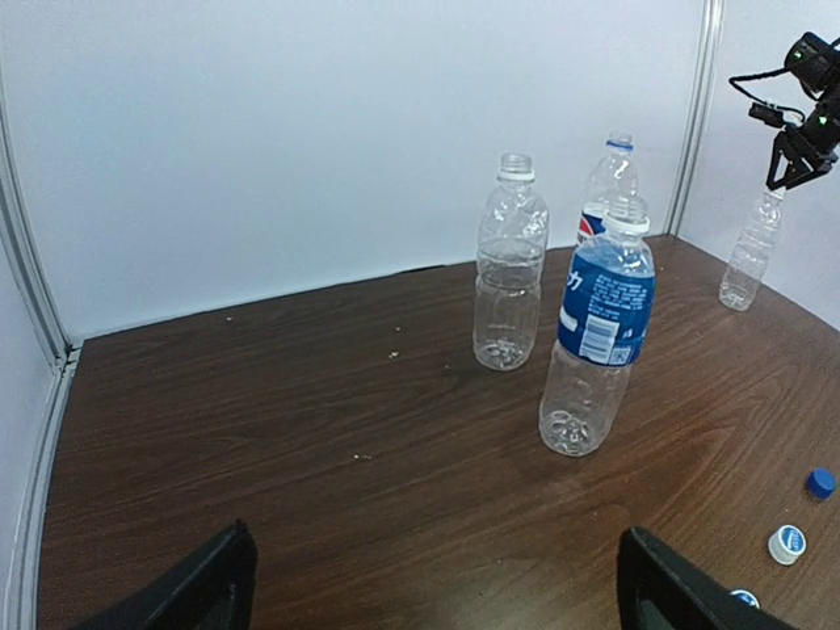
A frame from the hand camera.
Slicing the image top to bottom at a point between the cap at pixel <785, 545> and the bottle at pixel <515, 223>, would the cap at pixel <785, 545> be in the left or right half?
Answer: right
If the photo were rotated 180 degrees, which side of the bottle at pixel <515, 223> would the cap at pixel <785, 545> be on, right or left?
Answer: left
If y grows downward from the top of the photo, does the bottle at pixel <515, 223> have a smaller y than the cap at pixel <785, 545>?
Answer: yes
